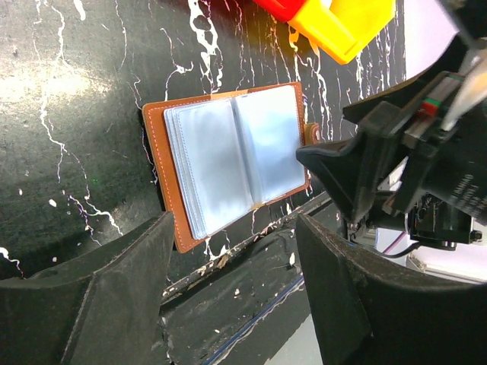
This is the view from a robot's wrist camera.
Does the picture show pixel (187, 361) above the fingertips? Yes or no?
No.
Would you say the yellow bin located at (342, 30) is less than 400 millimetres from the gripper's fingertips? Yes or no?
Yes.
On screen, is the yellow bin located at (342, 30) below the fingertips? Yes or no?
No.
